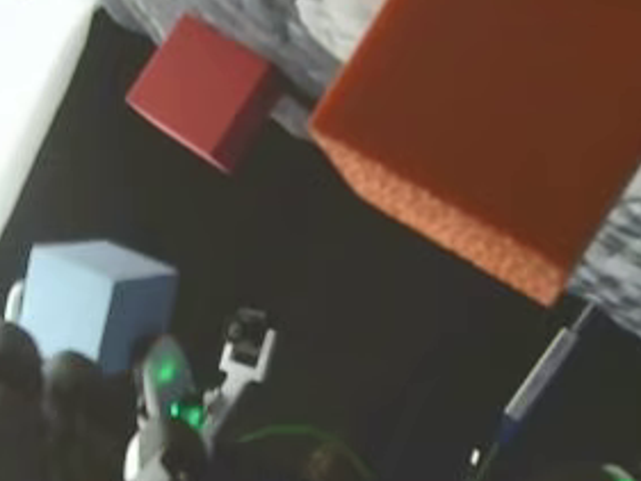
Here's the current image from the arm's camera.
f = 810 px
Can you tell how far point (573, 249) is from the camera? Use mm. No need to be exact.
126 mm

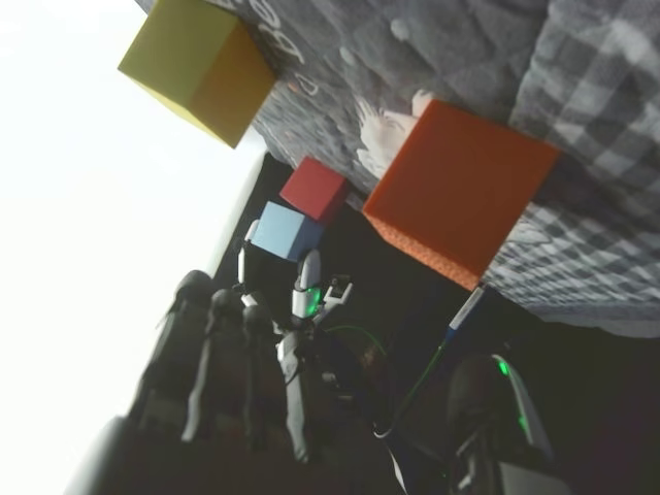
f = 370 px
Can you tell how far point (493, 226) is from the camera? Use mm. No need to be exact.
121 mm

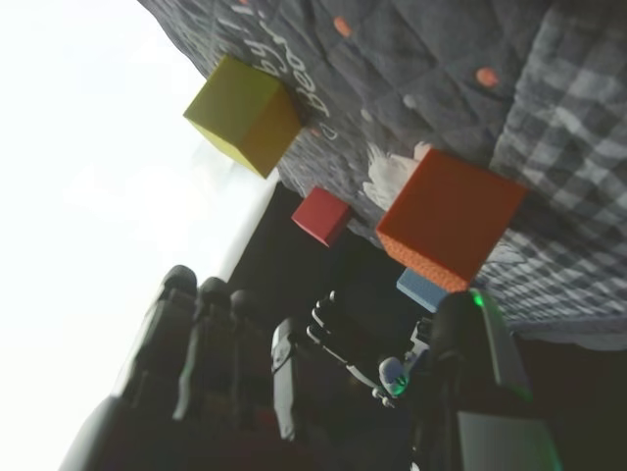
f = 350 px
Can you tell how far point (399, 120) is from the camera? Use mm. No need to be exact.
164 mm

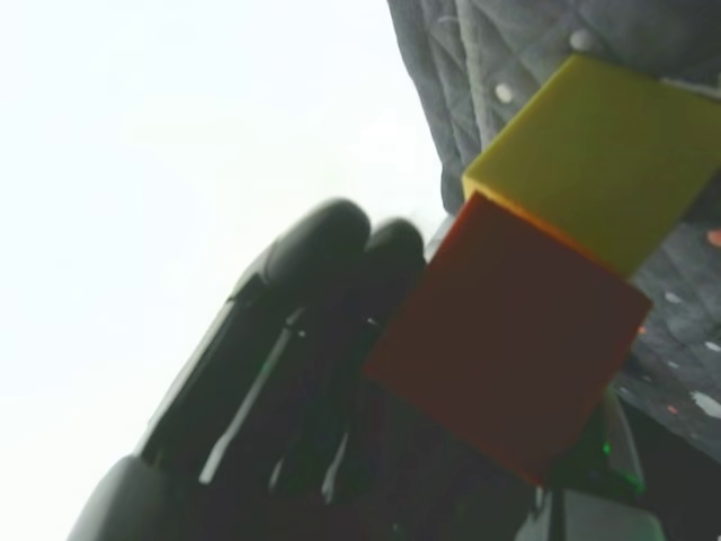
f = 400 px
Can you tell how far point (522, 21) is from the camera? Use mm. No need to be exact.
100 mm

